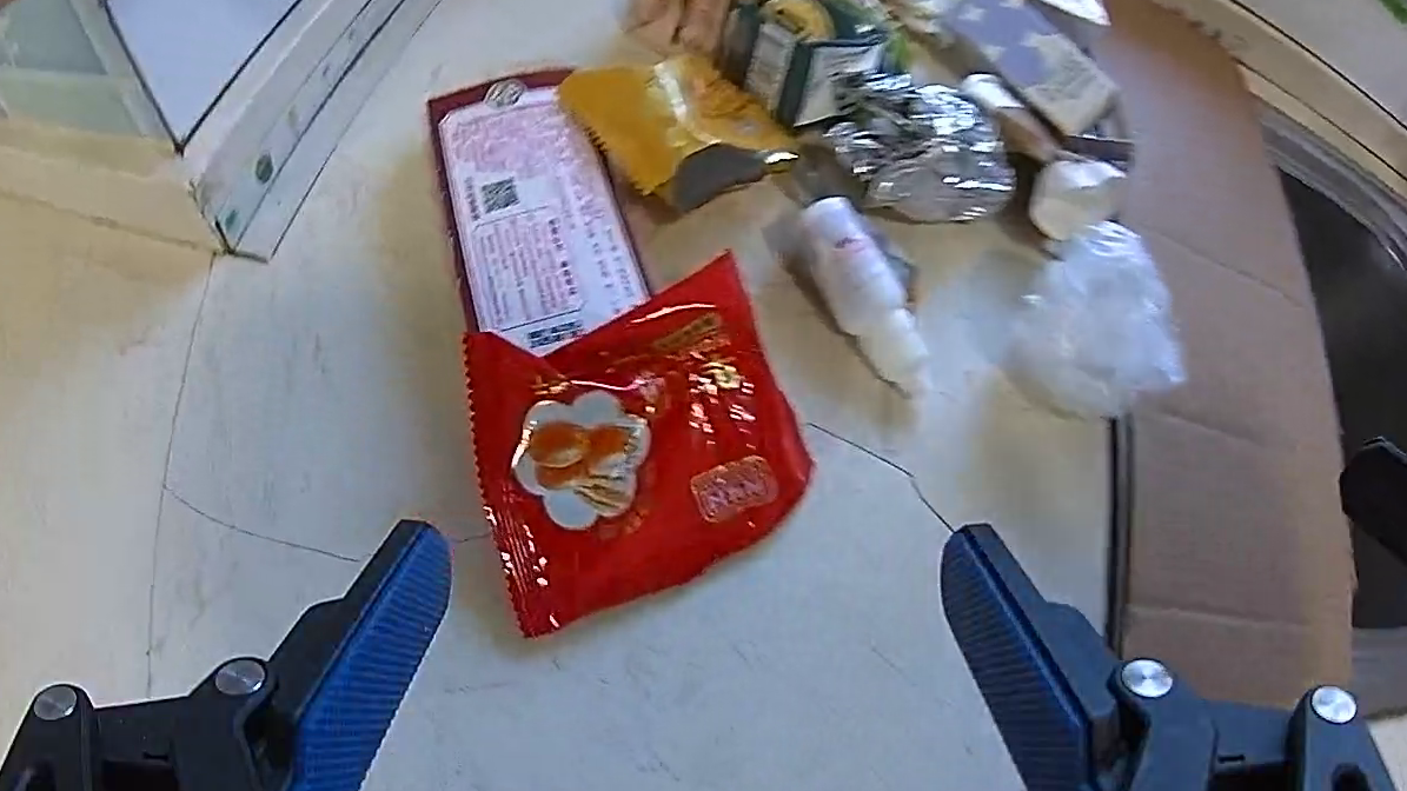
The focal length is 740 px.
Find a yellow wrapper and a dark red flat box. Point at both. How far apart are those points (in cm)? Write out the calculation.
Yellow wrapper: pixel (678, 130), depth ≈ 23.4 cm
Dark red flat box: pixel (529, 210), depth ≈ 22.9 cm
Gap across the image ≈ 5.5 cm
Depth gap = 23.4 - 22.9 = 0.5 cm
Straight-line distance = √(gap across the image² + depth gap²) = √(5.5² + 0.5²) = 5.5 cm
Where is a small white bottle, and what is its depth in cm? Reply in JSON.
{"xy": [855, 273], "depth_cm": 23.8}
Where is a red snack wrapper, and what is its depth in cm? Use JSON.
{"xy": [632, 451], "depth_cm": 19.5}
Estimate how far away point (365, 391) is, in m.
0.217
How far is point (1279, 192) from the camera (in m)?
0.349
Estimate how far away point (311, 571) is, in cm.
18.8
